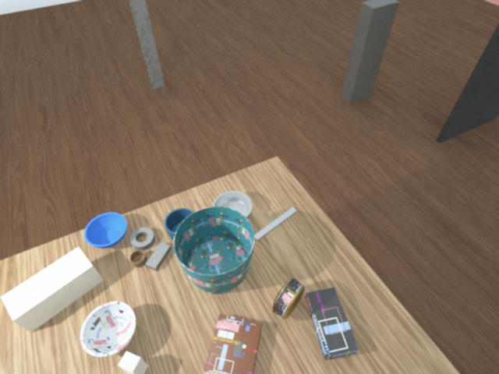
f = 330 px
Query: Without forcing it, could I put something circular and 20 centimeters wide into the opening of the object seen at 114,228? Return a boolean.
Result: False
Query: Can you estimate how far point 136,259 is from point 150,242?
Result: 5 centimeters.
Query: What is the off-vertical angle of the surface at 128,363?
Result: 89°.
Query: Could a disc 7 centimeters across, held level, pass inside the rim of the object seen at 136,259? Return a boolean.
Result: False
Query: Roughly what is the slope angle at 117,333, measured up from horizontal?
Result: 0°.
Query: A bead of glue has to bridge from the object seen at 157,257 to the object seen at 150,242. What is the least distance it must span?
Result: 2 centimeters.
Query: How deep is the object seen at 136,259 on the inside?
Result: 2 centimeters.
